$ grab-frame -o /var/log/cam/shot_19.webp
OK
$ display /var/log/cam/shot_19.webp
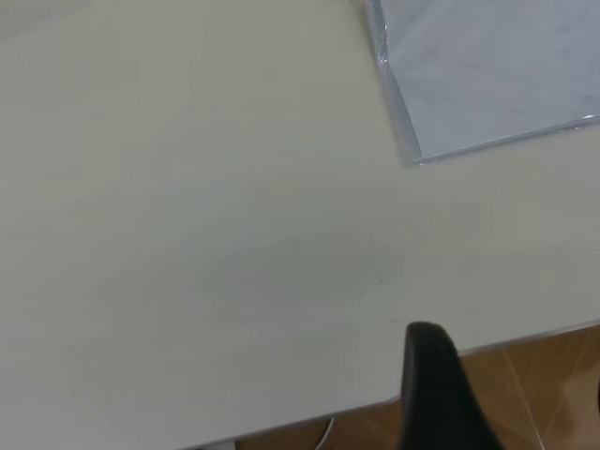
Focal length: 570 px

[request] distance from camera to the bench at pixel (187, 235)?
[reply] The bench at pixel (187, 235) appears at a camera distance of 519 mm.
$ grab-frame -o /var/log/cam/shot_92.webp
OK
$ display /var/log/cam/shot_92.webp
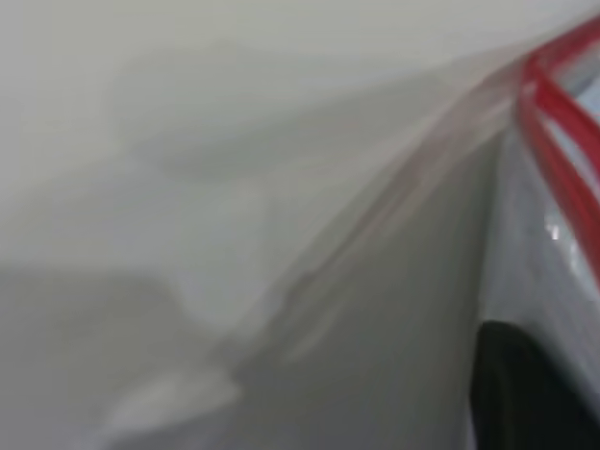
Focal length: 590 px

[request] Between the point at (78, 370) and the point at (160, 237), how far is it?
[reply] As the crow flies, the point at (160, 237) to the point at (78, 370) is 35 mm.
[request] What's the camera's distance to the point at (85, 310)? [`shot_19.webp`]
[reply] The depth of the point at (85, 310) is 495 mm.
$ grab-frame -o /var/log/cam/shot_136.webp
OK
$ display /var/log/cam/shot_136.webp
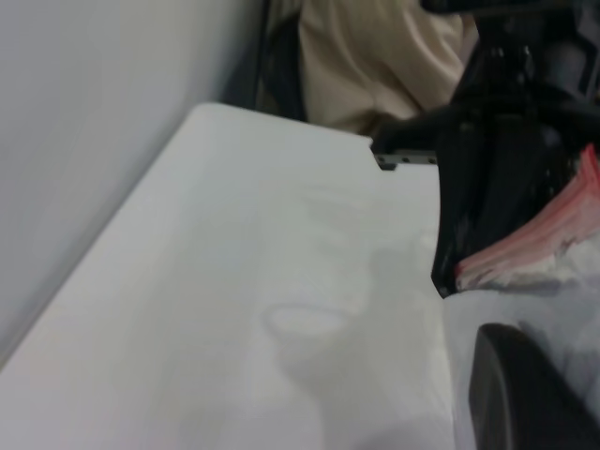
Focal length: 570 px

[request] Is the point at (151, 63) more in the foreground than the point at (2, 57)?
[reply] Nope.
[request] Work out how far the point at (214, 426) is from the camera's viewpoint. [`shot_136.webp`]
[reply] The point at (214, 426) sits 394 mm from the camera.
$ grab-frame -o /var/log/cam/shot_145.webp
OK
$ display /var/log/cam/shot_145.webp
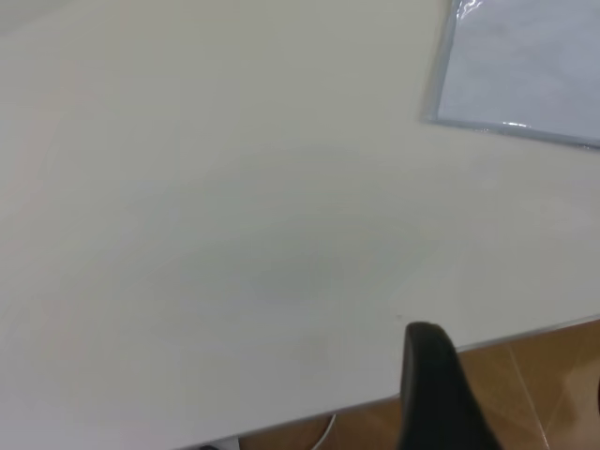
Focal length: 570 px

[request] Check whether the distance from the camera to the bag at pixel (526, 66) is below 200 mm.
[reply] Nope.
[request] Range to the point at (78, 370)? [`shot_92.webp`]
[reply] The range from the camera to the point at (78, 370) is 128 mm.
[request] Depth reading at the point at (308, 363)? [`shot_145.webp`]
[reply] The point at (308, 363) sits 465 mm from the camera.
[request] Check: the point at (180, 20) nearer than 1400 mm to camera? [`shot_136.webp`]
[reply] Yep.
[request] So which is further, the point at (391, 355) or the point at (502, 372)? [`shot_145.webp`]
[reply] Between the point at (391, 355) and the point at (502, 372), the greater distance from the camera belongs to the point at (502, 372).
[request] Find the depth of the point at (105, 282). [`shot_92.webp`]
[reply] Relative to the camera, the point at (105, 282) sits at a depth of 134 mm.
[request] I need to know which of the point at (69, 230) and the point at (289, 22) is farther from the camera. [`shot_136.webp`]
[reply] Comparing the point at (289, 22) and the point at (69, 230), the more distant object is the point at (289, 22).
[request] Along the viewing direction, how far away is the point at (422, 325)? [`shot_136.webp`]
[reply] Seen from the camera, the point at (422, 325) lies at a depth of 503 mm.
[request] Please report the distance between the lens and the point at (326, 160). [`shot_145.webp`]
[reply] The photo places the point at (326, 160) at a depth of 538 mm.
